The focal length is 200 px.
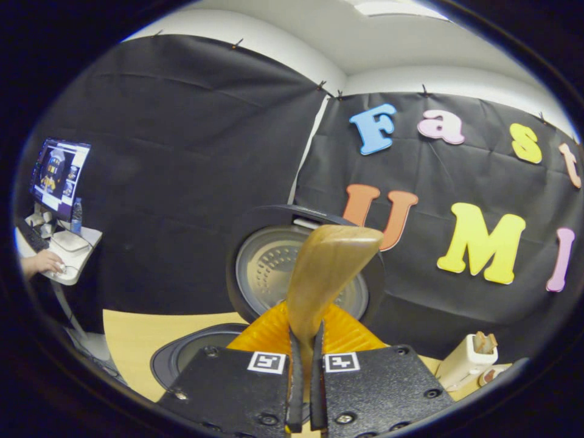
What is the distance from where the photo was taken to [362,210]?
2.628ft

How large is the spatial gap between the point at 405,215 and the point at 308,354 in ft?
2.47

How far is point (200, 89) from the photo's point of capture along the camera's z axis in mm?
759

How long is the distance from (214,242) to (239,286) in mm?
713

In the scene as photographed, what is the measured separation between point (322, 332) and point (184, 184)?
38.80 inches

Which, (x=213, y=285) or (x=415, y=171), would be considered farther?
(x=213, y=285)

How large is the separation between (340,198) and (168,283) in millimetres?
1023

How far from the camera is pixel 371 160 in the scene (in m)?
0.84

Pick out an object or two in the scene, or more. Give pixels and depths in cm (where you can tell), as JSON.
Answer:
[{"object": "spoon", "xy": [325, 274], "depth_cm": 8.8}, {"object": "monitor", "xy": [57, 176]}, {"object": "white toaster", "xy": [464, 362]}]

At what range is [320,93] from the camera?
108.0 centimetres

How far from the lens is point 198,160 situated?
34.72 inches

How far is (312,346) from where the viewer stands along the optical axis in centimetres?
8.7

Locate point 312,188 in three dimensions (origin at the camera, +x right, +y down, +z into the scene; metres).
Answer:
(0.106, -0.174, 0.983)

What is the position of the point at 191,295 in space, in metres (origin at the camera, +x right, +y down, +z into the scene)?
(-0.588, 0.500, 0.951)

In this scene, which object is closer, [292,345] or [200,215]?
[292,345]

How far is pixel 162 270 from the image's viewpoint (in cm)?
82.6

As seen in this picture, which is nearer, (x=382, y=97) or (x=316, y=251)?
(x=316, y=251)

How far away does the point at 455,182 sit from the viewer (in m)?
0.58
